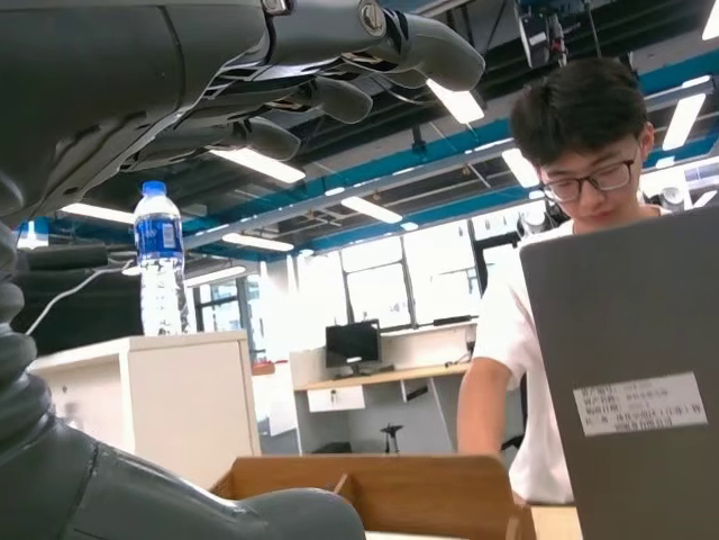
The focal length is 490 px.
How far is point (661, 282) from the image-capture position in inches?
10.83

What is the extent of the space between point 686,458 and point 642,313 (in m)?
0.087

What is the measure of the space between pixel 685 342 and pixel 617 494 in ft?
0.327

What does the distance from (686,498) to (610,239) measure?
15.6 cm

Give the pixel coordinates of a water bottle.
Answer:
[157, 270]

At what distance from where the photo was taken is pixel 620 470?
0.942 ft

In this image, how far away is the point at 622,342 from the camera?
28.3cm

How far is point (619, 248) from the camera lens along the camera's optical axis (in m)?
0.280

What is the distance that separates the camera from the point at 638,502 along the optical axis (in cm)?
28.5

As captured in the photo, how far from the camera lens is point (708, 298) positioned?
0.269 metres

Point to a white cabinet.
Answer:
[157,405]

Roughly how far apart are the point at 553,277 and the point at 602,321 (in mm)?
38

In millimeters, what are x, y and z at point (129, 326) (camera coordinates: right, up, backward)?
(-333, -82, -697)

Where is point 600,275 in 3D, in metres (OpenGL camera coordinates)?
(0.141, -0.003, -0.284)

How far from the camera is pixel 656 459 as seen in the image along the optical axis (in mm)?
281

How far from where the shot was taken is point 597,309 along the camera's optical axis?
0.937 ft
